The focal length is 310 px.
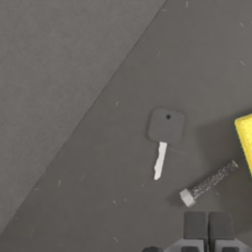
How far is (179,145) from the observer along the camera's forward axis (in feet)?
0.835

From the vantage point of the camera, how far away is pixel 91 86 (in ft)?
2.917

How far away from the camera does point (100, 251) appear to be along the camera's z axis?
274mm

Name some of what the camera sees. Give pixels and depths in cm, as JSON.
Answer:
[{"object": "key", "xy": [165, 132], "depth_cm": 25.3}, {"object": "bolt", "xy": [206, 184], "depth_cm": 24.4}]

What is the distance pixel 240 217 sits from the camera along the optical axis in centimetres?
25.0

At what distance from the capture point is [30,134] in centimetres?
93.2

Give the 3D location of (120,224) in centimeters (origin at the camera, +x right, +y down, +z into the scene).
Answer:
(-0.3, 8.3, 26.9)

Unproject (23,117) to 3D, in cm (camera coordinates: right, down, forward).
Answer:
(-27.4, -2.5, 93.1)

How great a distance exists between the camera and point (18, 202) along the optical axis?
95.4 centimetres

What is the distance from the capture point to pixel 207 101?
0.247 metres

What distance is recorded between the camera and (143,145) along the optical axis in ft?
0.854
